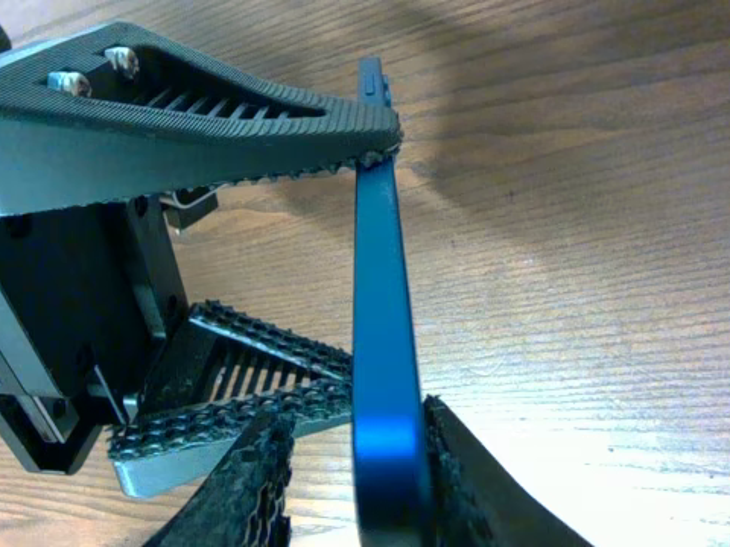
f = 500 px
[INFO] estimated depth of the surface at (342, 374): 15.1 cm
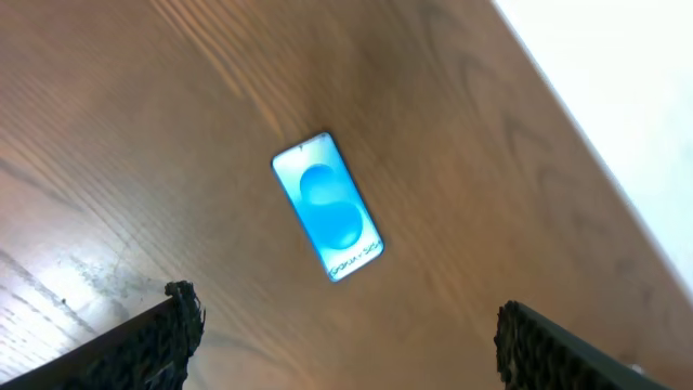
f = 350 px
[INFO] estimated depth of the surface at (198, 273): 35.9 cm
